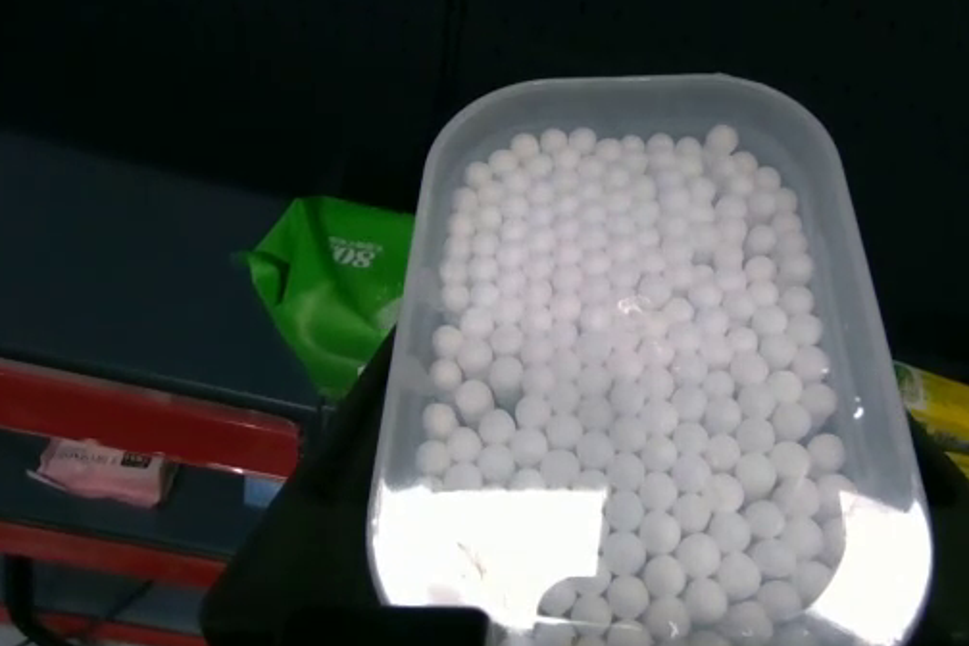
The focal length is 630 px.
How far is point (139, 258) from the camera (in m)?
0.354
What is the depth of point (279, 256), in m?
0.255
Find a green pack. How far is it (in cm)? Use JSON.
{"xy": [329, 260], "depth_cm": 25.1}
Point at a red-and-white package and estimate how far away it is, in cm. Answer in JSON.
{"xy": [89, 470], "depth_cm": 64.9}
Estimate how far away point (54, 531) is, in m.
0.646
